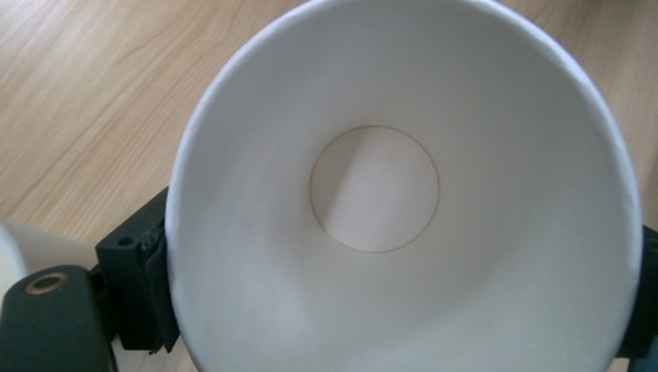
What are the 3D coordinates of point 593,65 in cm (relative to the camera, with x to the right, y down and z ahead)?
(19.0, -8.7, 24.0)

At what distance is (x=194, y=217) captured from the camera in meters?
0.071

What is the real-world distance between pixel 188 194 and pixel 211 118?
16 mm

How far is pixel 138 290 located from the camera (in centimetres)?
6.1

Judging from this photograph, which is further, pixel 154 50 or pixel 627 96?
pixel 627 96

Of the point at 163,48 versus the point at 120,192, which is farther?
the point at 163,48

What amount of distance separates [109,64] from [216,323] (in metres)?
0.202

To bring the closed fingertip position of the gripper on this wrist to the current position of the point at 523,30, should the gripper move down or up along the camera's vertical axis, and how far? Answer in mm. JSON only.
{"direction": "up", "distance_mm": 30}

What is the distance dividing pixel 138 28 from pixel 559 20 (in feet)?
0.961

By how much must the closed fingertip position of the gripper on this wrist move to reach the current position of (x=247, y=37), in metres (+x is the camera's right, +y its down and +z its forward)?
(-0.063, -0.098, 0.106)

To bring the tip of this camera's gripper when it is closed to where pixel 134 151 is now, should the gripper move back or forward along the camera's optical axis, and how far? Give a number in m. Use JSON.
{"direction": "forward", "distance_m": 0.083}

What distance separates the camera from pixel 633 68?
0.794 feet

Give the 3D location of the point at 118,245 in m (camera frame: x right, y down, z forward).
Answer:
(-0.038, 0.011, 0.061)

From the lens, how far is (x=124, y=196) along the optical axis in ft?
0.616

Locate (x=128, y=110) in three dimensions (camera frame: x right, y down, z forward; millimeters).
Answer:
(-120, -45, 199)

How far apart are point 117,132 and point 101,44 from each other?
6.1 cm

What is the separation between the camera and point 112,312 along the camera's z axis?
60 millimetres

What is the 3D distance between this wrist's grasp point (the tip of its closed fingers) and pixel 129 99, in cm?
16.6

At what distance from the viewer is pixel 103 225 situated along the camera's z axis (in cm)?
18.3

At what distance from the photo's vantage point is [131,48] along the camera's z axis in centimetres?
20.9

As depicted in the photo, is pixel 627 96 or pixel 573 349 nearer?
pixel 573 349

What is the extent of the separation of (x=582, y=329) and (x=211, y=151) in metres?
0.079

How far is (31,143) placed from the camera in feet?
0.621

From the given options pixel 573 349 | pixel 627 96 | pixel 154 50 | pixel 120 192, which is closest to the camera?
pixel 573 349

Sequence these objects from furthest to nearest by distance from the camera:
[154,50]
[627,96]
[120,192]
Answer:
[627,96] → [154,50] → [120,192]

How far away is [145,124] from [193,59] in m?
0.051

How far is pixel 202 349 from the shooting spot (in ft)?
0.215
